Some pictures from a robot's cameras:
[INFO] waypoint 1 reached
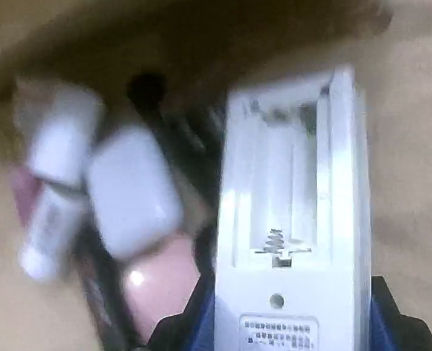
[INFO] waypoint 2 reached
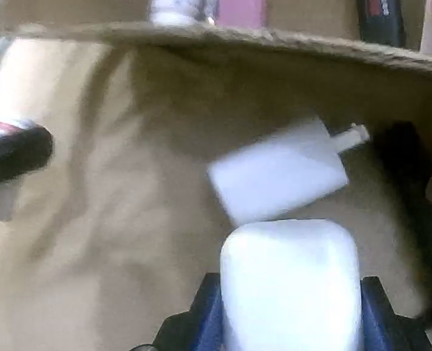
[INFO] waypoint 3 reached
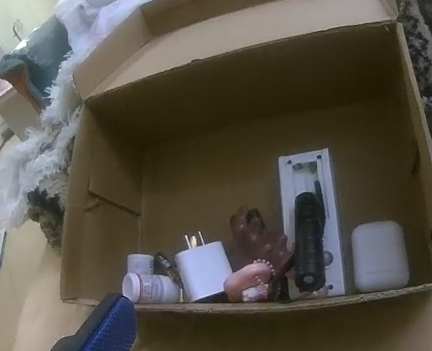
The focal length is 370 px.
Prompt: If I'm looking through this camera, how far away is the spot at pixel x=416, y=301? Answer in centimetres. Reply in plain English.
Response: I'd say 23.2 cm.

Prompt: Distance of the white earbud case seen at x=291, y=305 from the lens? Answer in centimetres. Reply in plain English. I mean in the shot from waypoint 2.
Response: Maybe 10.2 cm.

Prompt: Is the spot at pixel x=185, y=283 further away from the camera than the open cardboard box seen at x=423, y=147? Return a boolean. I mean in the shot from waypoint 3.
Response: True

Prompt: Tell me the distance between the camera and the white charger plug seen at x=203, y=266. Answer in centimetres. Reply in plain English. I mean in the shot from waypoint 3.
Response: The white charger plug seen at x=203, y=266 sits about 29.9 cm away.

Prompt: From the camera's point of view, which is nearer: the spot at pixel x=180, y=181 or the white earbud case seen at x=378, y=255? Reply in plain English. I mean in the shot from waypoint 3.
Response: The white earbud case seen at x=378, y=255, I think.

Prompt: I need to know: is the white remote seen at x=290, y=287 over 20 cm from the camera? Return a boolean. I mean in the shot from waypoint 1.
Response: False

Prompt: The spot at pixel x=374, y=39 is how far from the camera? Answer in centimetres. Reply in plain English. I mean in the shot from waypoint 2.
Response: Looks like 14.2 cm.

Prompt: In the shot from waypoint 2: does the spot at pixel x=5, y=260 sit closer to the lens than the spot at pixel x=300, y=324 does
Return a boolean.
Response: False

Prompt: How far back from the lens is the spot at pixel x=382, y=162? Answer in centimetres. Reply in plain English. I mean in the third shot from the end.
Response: Its depth is about 12.0 cm.

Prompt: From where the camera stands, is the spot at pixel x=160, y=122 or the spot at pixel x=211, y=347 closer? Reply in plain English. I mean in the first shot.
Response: Pretty sure it's the spot at pixel x=211, y=347.

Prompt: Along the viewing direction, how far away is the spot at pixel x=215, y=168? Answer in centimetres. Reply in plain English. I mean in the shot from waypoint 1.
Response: Close to 14.3 cm.

